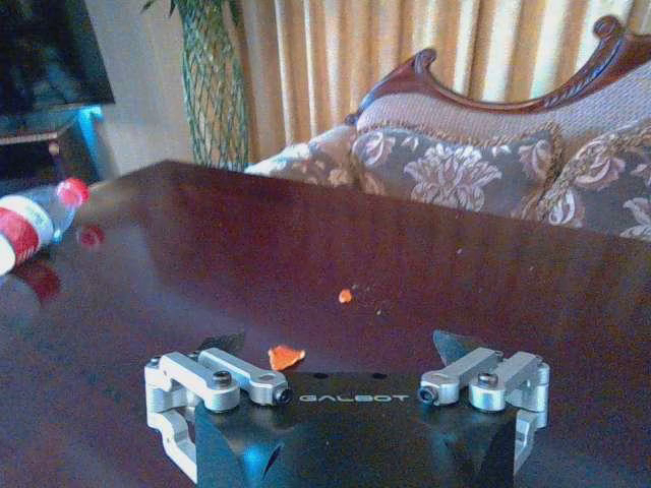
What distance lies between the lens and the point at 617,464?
0.209m

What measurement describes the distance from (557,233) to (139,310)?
413 mm

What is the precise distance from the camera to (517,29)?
1.725 m

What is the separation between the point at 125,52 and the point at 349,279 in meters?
2.550

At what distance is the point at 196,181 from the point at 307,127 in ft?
6.467

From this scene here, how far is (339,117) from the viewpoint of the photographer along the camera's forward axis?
237.8 cm

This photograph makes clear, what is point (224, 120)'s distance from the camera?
6.968 ft

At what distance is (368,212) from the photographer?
1.557ft

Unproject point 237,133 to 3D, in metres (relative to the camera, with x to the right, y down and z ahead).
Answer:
(-0.445, -0.611, 2.132)

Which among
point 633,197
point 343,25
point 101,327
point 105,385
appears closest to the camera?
point 105,385

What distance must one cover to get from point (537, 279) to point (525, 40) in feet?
5.982

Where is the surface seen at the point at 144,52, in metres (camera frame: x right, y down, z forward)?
(-1.070, -1.190, 2.404)

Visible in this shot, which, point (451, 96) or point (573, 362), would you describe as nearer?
point (573, 362)

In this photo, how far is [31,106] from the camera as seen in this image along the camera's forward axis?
191.8cm

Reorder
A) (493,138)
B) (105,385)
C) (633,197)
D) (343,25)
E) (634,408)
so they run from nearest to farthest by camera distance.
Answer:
1. (634,408)
2. (105,385)
3. (633,197)
4. (493,138)
5. (343,25)

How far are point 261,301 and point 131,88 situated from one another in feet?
8.297

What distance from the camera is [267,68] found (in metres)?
2.437

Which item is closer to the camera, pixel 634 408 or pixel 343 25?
pixel 634 408

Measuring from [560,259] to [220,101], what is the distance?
202.9cm

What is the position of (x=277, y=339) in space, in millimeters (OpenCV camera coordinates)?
(-33, 70, 302)

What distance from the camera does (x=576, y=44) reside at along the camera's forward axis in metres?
1.645

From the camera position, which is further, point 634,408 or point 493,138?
point 493,138

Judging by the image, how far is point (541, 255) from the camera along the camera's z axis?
37.5cm
